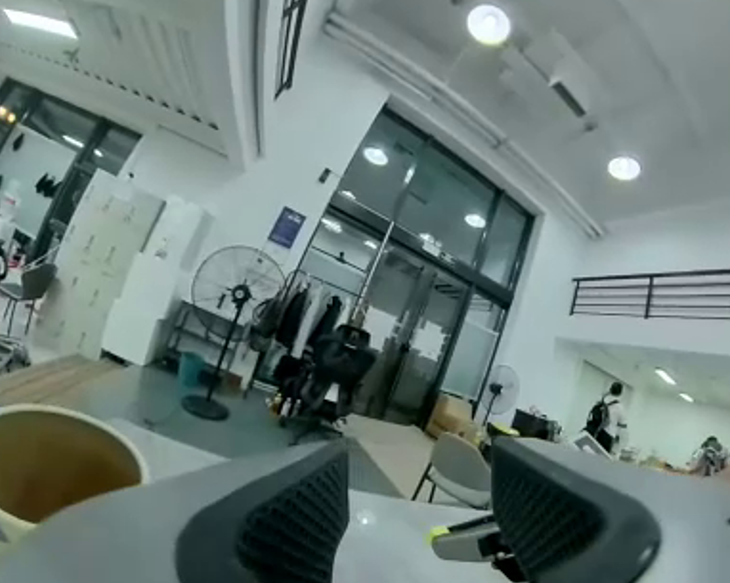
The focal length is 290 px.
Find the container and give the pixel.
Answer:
(42,467)

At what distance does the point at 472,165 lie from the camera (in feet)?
15.382

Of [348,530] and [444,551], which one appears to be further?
[348,530]

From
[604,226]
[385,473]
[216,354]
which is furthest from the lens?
[604,226]

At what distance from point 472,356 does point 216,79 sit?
485.5 cm

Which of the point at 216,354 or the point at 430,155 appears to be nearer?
the point at 216,354

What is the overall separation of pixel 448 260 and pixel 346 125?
2509mm

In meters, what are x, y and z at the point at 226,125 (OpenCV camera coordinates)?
(-1.365, -1.567, 2.520)

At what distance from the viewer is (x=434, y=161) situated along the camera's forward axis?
4.590 meters

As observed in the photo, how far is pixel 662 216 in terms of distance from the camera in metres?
3.561

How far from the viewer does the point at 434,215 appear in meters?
4.549

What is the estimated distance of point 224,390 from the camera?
295.5 centimetres

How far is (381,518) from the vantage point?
0.553 metres

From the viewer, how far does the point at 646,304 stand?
3.357m

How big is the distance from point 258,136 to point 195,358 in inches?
95.11

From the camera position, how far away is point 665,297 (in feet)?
10.139

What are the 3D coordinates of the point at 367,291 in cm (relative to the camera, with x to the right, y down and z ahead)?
(3.7, -0.1, 402.8)

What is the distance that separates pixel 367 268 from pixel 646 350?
4660 millimetres
